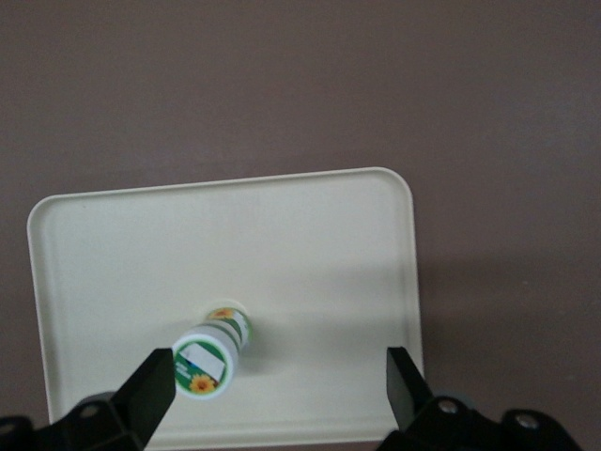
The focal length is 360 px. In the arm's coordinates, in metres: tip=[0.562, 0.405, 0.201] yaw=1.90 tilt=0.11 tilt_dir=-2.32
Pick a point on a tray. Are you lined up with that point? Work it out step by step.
Tray: pixel (312, 251)
Where the gripper would land: (307, 272)
Error right in the image ≈ 0.005 m
Error up in the image ≈ 0.021 m
Image right, in the arm's axes = (cos(yaw), sin(yaw)) = (cos(1.90), sin(1.90)) = (-0.323, 0.946)
Image up, in the arm's axes = (-sin(yaw), cos(yaw)) = (-0.946, -0.323)
Move = error right · image right + error up · image up = 0.005 · (-0.323, 0.946) + 0.021 · (-0.946, -0.323) = (-0.021, -0.002) m
Target = tip + move = (0.562, 0.405) + (-0.021, -0.002) = (0.541, 0.403) m
Length of the move = √((-0.021)² + (-0.002)²) = 0.021 m
Lined up (within 0.02 m)? 0.021 ≥ 0.02, so no
